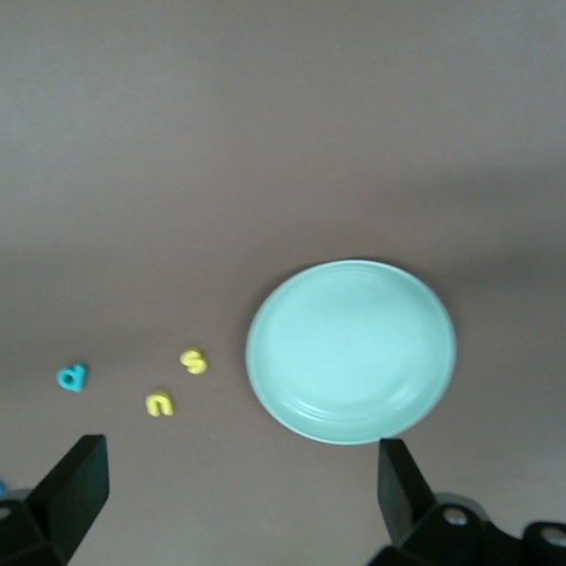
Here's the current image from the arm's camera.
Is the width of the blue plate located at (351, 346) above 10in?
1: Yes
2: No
2

